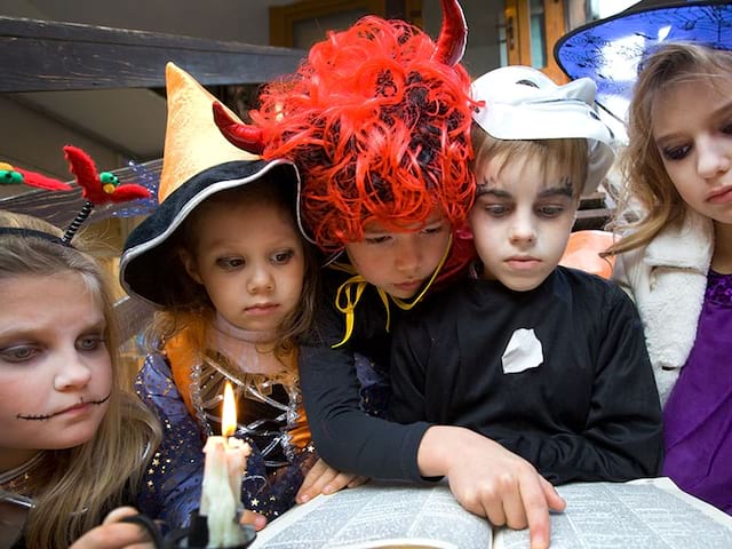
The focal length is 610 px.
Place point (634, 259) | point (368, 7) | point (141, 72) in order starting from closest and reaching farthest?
point (634, 259), point (141, 72), point (368, 7)

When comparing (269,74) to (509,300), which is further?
(269,74)

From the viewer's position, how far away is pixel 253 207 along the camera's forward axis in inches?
32.2

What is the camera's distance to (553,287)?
2.76 ft

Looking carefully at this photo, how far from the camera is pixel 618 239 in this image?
1.10m

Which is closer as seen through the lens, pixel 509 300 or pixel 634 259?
pixel 509 300

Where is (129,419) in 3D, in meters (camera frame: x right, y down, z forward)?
(-0.33, 0.20, 0.86)

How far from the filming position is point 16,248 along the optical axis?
0.76m

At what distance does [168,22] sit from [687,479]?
10.4ft

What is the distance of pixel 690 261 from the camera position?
0.91 meters

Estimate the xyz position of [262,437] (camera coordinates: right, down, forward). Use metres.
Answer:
(-0.16, 0.25, 0.93)

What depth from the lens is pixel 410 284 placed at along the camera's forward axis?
2.69ft

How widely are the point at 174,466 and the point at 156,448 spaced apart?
1.5 inches

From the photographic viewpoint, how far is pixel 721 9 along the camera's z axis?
0.76 m

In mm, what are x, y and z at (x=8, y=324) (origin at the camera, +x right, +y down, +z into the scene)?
(-407, 57, 695)

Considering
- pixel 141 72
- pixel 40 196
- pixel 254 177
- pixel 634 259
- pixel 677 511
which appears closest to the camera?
pixel 677 511

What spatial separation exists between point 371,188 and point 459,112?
15cm

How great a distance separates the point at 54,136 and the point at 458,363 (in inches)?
129

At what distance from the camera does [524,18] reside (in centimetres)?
274

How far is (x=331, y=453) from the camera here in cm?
76

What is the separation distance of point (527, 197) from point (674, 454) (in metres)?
0.41

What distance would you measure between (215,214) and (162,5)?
263 cm
